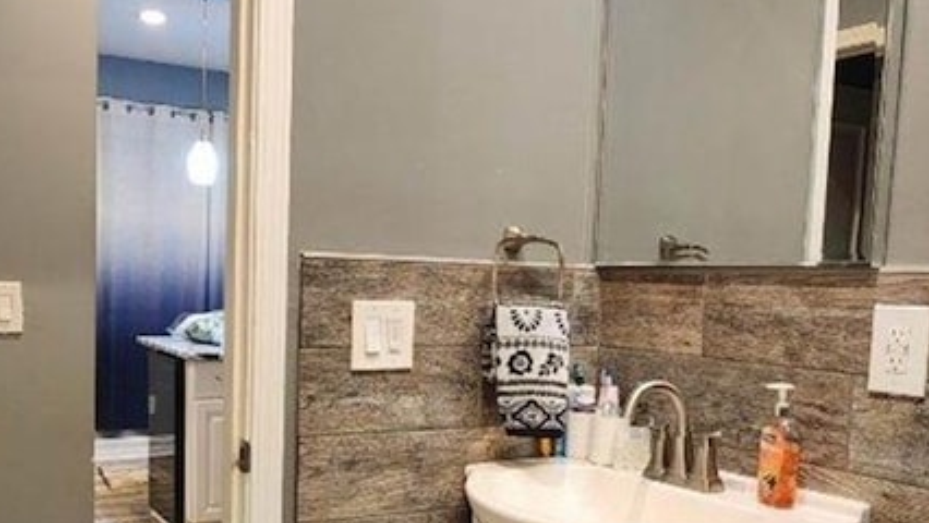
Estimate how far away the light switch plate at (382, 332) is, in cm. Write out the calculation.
Edge pixels: (382, 299), (382, 373)
True size ≈ 13.8 cm
Apparent size = 373 - 299 = 74 px
Focal length ≈ 940 px
Depth = focal length × true size / apparent size = 940 × 13.8 / 74 = 175.3 cm
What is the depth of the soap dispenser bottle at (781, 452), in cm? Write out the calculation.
Edge pixels: (783, 380), (776, 509)
True size ≈ 21.4 cm
Apparent size = √((783 - 776)² + (509 - 380)²) = 129 px
Depth = focal length × true size / apparent size = 940 × 21.4 / 129 = 155.9 cm
